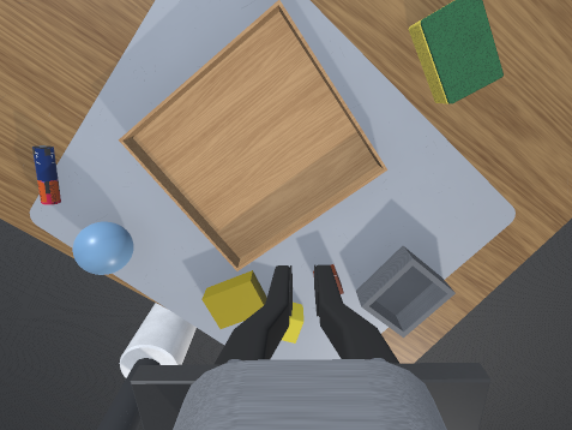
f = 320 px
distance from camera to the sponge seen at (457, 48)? It's about 12.6 in away.
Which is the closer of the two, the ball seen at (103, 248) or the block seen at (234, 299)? That would be the ball.
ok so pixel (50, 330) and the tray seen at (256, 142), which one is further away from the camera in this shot Pixel (50, 330) is the farther one.
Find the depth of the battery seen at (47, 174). The battery seen at (47, 174) sits about 15.3 in away.
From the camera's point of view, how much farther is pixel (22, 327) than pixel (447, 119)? 36.1 in.
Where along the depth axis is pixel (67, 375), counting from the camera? 54.5 in, roughly.
